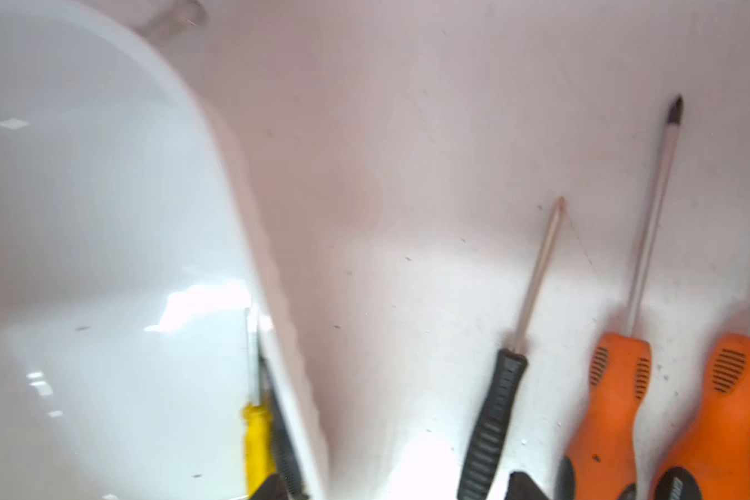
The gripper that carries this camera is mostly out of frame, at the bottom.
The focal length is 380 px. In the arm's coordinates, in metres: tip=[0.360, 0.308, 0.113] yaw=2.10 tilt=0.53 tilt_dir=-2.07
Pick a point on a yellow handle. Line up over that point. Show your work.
Yellow handle: at (257, 413)
Going straight down, the gripper lands at: (465, 384)
Offset right in the image ≈ -0.105 m
Offset up in the image ≈ -0.016 m
Image right, in the arm's axes = (cos(yaw), sin(yaw)) = (cos(2.10), sin(2.10)) = (-0.505, 0.863)
Image up, in the arm's axes = (-sin(yaw), cos(yaw)) = (-0.863, -0.505)
Move = offset right × image right + offset up × image up = -0.105 × (-0.505, 0.863) + (-0.016) × (-0.863, -0.505) = (0.067, -0.083) m
Goal = tip + move = (0.360, 0.308) + (0.067, -0.083) = (0.427, 0.225) m
Distance to move = √(0.067² + (-0.083)²) = 0.107 m
Lined up to begin with (within 0.02 m)? 0.107 ≥ 0.02, so no
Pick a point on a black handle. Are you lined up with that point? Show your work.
Black handle: at (491, 427)
Going straight down, the gripper lands at: (465, 384)
Offset right in the image ≈ 0.014 m
Offset up in the image ≈ -0.013 m
Image right, in the arm's axes = (cos(yaw), sin(yaw)) = (cos(2.10), sin(2.10)) = (-0.505, 0.863)
Image up, in the arm's axes = (-sin(yaw), cos(yaw)) = (-0.863, -0.505)
Move = offset right × image right + offset up × image up = 0.014 × (-0.505, 0.863) + (-0.013) × (-0.863, -0.505) = (0.004, 0.019) m
Goal = tip + move = (0.360, 0.308) + (0.004, 0.019) = (0.364, 0.327) m
Distance to move = √(0.004² + 0.019²) = 0.019 m
Lined up (within 0.02 m)? 0.019 < 0.02, so yes
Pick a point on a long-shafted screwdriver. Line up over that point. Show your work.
Long-shafted screwdriver: at (702, 497)
Going straight down, the gripper lands at: (465, 384)
Offset right in the image ≈ 0.094 m
Offset up in the image ≈ -0.026 m
Image right, in the arm's axes = (cos(yaw), sin(yaw)) = (cos(2.10), sin(2.10)) = (-0.505, 0.863)
Image up, in the arm's axes = (-sin(yaw), cos(yaw)) = (-0.863, -0.505)
Move = offset right × image right + offset up × image up = 0.094 × (-0.505, 0.863) + (-0.026) × (-0.863, -0.505) = (-0.025, 0.094) m
Goal = tip + move = (0.360, 0.308) + (-0.025, 0.094) = (0.335, 0.402) m
Distance to move = √((-0.025)² + 0.094²) = 0.097 m
Lined up to begin with (within 0.02 m)? 0.097 ≥ 0.02, so no
